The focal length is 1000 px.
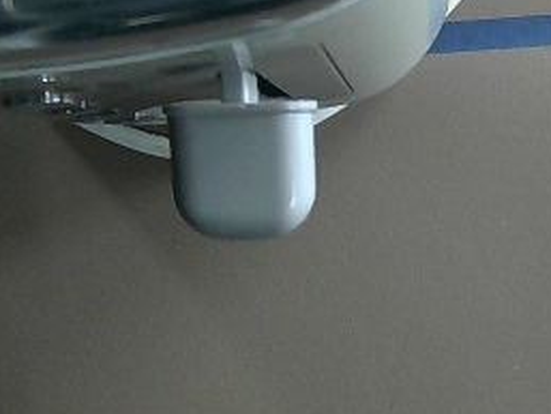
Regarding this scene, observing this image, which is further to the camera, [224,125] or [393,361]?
[393,361]

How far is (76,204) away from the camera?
0.340 meters

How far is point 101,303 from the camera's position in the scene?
1.114 feet

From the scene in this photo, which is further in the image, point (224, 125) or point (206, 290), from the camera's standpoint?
point (206, 290)

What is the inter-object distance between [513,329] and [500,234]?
3.2cm

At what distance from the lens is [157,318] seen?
337mm

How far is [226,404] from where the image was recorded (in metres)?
0.335

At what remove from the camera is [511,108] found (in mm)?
319

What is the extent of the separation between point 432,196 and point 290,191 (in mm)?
139

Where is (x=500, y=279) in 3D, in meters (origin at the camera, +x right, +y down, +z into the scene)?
(0.074, 0.024, 0.321)

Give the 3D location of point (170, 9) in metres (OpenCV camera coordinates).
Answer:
(-0.015, -0.028, 0.147)

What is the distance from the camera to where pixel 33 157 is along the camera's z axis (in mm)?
341

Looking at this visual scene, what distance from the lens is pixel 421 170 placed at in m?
0.324

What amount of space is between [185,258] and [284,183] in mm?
148

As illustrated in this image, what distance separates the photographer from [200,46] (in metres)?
0.156

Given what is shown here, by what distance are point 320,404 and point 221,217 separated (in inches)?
5.98

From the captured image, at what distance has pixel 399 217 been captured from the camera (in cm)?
32.5

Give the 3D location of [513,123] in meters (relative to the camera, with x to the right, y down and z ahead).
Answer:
(0.077, -0.028, 0.319)

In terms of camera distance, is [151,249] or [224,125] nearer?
[224,125]

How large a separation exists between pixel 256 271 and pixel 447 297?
63mm

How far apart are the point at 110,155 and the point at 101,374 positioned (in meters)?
0.072
